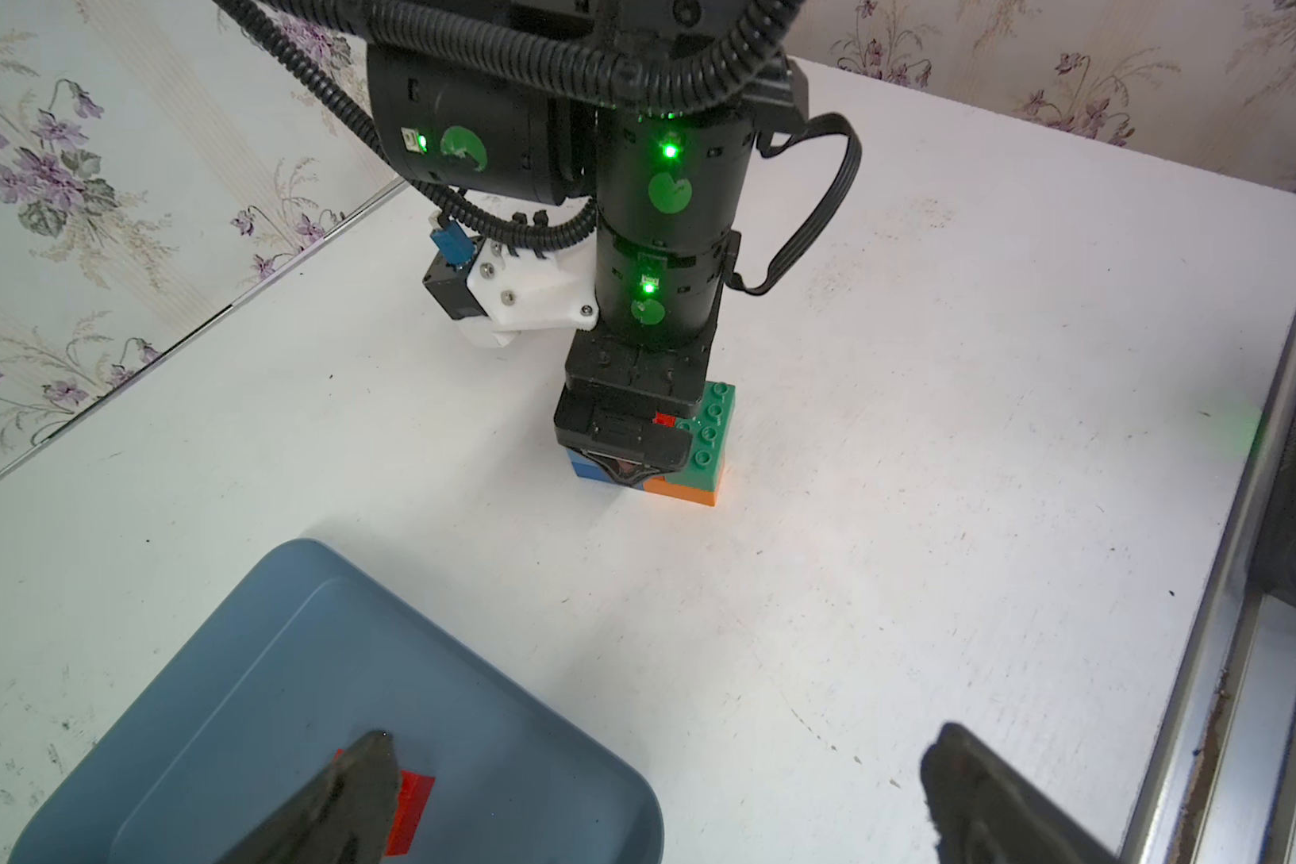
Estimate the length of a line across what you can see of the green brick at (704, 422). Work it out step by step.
Real size ≈ 6.5 cm
Edge pixels: (690, 486), (713, 382)
Size in the image = sqrt((713 - 690)^2 + (486 - 382)^2) = 107 px
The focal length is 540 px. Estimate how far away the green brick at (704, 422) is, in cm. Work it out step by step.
Depth = focal length * real size / size in the image = 540 * 6.5 / 107 = 32.8 cm
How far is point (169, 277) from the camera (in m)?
0.478
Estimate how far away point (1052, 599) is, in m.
0.296
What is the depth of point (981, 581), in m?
0.304
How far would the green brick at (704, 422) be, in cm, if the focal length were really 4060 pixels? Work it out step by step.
Depth = focal length * real size / size in the image = 4060 * 6.5 / 107 = 246.6 cm
